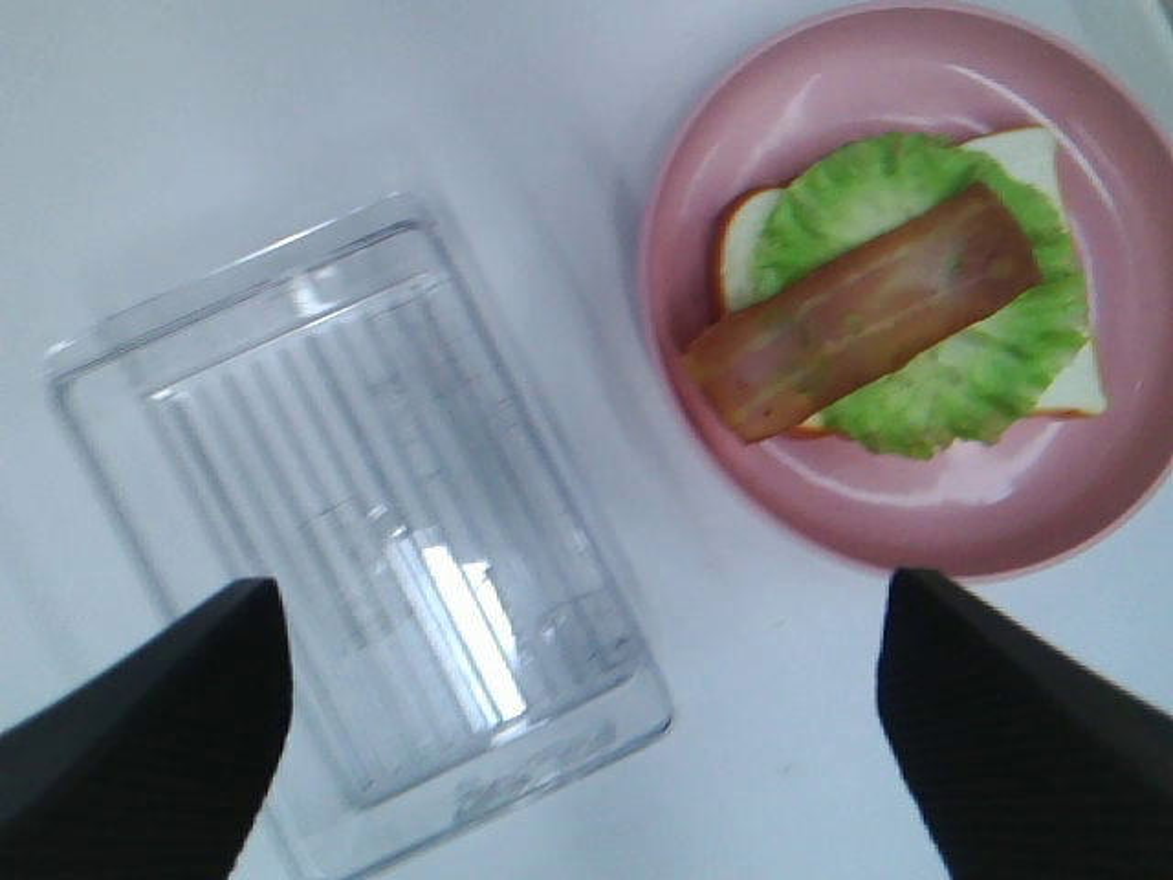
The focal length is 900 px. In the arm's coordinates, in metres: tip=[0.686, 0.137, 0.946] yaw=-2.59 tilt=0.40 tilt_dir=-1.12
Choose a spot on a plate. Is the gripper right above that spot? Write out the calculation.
Plate: pixel (959, 72)
Spot straight below the gripper: (545, 503)
Offset right in the image ≈ 0.149 m
Offset up in the image ≈ 0.163 m
Image right, in the arm's axes = (cos(yaw), sin(yaw)) = (cos(-2.59), sin(-2.59)) = (-0.852, -0.524)
Image up, in the arm's axes = (-sin(yaw), cos(yaw)) = (0.524, -0.852)
Move = offset right × image right + offset up × image up = 0.149 × (-0.852, -0.524) + 0.163 × (0.524, -0.852) = (-0.042, -0.217) m
Target = tip + move = (0.686, 0.137) + (-0.042, -0.217) = (0.644, -0.080) m
Length of the move = √((-0.042)² + (-0.217)²) = 0.221 m
Lined up (within 0.02 m)? 0.221 ≥ 0.02, so no
